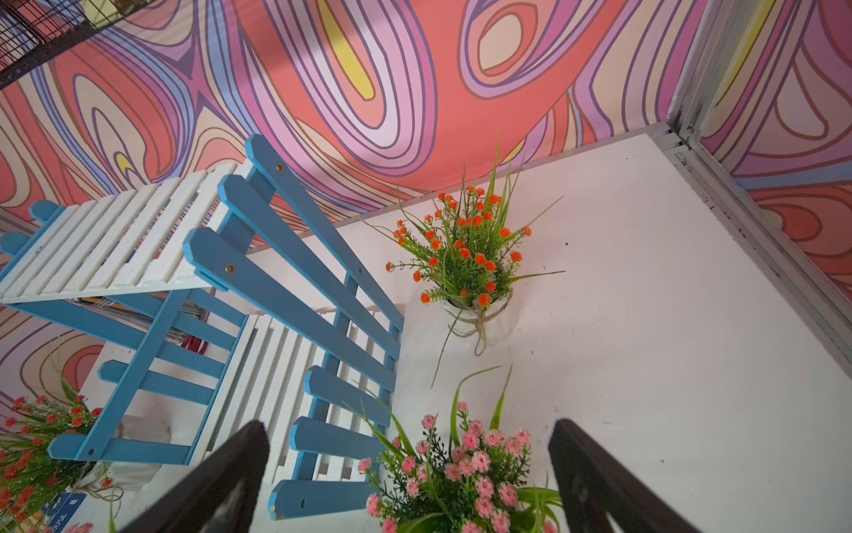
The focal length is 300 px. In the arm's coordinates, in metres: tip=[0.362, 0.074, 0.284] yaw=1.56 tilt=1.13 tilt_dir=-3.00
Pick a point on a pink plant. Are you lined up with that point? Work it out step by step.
Pink plant: at (483, 504)
Where the gripper would land if it went straight down: (471, 470)
Error right in the picture ≈ 0.004 m
Error up in the picture ≈ -0.016 m
Picture right, in the arm's axes = (cos(yaw), sin(yaw)) = (cos(1.56), sin(1.56)) = (0.011, 1.000)
Picture up, in the arm's axes = (-sin(yaw), cos(yaw)) = (-1.000, 0.011)
Move = error right × picture right + error up × picture up = 0.004 × (0.011, 1.000) + (-0.016) × (-1.000, 0.011) = (0.016, 0.004) m
Goal = tip + move = (0.362, 0.074) + (0.016, 0.004) = (0.378, 0.078) m
Distance to move = √(0.016² + 0.004²) = 0.016 m
Lined up (within 0.02 m)? 0.016 < 0.02, so yes
